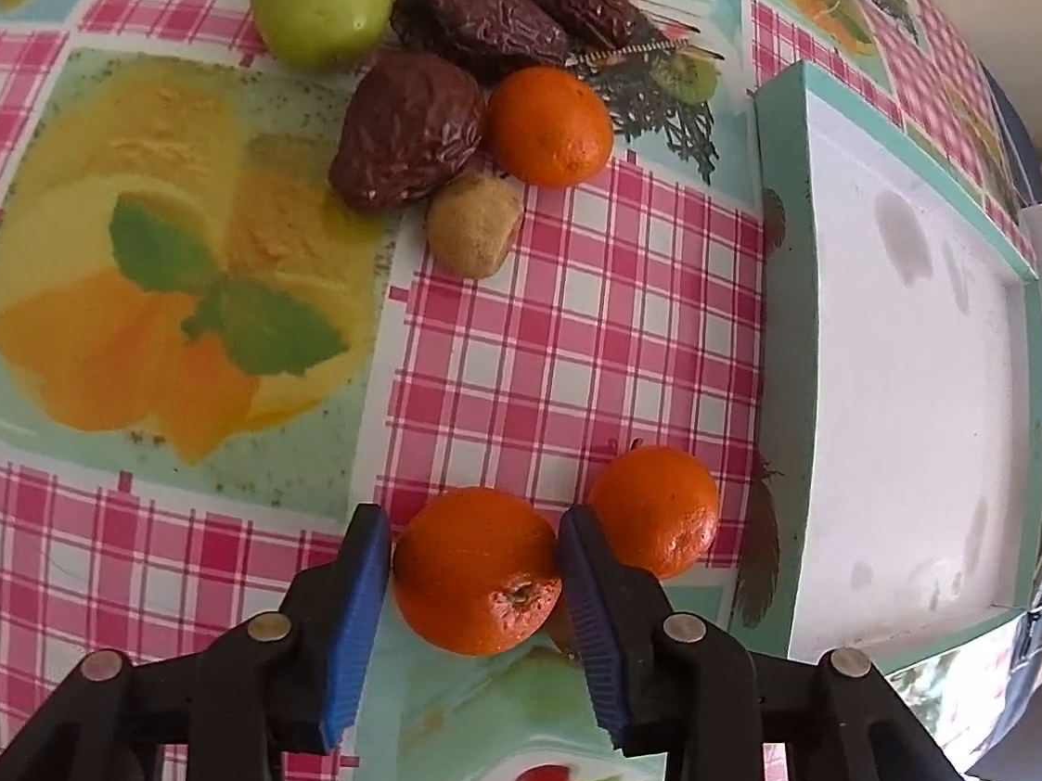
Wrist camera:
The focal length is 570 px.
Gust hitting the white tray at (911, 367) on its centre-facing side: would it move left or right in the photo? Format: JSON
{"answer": "right"}
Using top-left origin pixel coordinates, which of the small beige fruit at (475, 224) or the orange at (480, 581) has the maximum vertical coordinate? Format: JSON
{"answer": "the orange"}
